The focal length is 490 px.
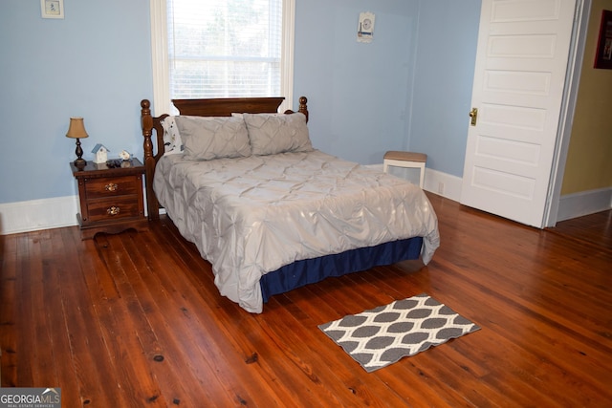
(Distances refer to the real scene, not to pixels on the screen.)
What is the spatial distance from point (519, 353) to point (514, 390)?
34cm

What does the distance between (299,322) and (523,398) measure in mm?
1199

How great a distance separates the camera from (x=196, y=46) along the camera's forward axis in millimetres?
4324

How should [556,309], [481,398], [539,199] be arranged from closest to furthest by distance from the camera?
1. [481,398]
2. [556,309]
3. [539,199]

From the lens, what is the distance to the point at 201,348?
2520mm

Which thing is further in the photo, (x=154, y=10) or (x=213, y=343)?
(x=154, y=10)

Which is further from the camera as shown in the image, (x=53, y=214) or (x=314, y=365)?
(x=53, y=214)

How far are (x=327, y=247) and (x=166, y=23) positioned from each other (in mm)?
2487

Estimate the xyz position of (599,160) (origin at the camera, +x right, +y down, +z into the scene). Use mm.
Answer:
(2906, -436, 4824)

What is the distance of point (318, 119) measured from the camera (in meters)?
5.23

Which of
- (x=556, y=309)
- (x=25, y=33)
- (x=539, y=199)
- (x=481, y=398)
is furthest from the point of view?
(x=539, y=199)

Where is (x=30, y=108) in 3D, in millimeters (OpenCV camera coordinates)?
(-2148, -744, 3787)

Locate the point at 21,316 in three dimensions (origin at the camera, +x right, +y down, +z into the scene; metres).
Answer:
(-1.60, 0.63, 2.73)

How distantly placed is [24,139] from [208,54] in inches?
66.3

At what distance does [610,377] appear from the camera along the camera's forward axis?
2.38m

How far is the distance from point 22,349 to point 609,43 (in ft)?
16.7

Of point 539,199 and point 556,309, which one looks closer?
point 556,309

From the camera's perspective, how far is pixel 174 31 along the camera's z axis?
13.8 feet

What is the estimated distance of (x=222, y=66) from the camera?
4.51 m

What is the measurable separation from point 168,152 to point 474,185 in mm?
3017

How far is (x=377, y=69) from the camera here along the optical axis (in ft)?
17.9

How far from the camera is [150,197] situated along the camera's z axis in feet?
14.1

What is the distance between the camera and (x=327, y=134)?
210 inches
